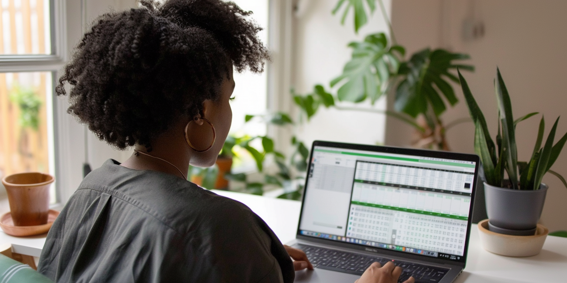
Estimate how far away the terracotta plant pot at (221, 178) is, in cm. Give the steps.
Edge pixels: (224, 157), (222, 189)
Actual span ~ 15.5 cm
Apparent span = sqrt((224 - 222)**2 + (189 - 157)**2) = 32 px
Focal length ~ 490 px
Distance = focal length * actual span / apparent span = 490 * 15.5 / 32 = 237.3 cm
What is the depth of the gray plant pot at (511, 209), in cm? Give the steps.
Edge pixels: (484, 188), (548, 188)
Actual span ~ 15.0 cm
Apparent span = 548 - 484 = 64 px
Distance = focal length * actual span / apparent span = 490 * 15.0 / 64 = 114.8 cm
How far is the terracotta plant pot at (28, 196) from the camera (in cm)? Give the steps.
Edge pixels: (28, 172), (28, 226)
Actual span ~ 13.1 cm
Apparent span = 226 - 172 = 54 px
Distance = focal length * actual span / apparent span = 490 * 13.1 / 54 = 118.9 cm
